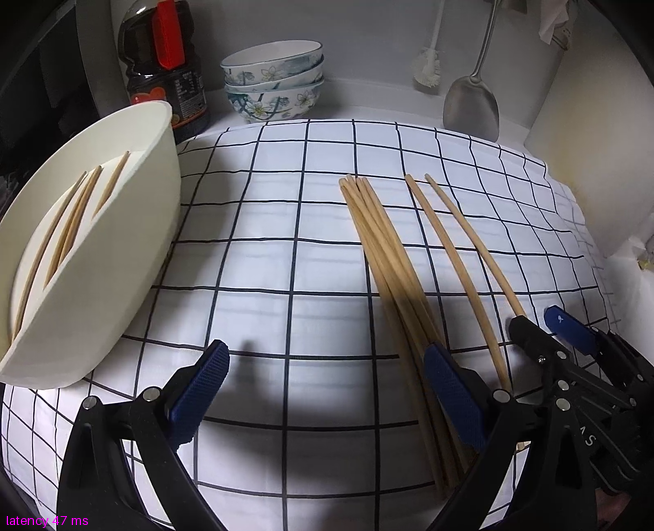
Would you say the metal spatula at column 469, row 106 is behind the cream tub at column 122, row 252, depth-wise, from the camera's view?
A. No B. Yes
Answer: B. Yes
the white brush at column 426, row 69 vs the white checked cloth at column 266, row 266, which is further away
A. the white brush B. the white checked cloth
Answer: A. the white brush
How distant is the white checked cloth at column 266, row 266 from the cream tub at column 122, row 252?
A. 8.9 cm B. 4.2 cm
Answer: A. 8.9 cm
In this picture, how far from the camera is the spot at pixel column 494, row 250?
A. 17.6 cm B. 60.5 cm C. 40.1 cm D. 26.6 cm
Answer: A. 17.6 cm
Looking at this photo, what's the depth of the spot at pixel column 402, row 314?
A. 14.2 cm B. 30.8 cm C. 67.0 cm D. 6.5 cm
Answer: A. 14.2 cm
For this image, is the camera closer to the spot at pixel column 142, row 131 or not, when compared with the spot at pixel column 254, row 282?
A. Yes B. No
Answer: B. No
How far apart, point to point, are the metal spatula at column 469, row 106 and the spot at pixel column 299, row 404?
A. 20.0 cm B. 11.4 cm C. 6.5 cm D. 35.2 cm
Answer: D. 35.2 cm
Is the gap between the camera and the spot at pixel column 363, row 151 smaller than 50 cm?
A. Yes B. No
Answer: A. Yes
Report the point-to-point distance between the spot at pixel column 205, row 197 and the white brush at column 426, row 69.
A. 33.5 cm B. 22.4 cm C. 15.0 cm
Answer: A. 33.5 cm
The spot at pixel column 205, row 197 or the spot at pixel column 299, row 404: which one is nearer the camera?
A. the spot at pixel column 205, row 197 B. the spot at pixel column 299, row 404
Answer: B. the spot at pixel column 299, row 404
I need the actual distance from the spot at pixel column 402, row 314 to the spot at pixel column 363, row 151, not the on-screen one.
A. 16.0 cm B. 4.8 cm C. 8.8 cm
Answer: A. 16.0 cm
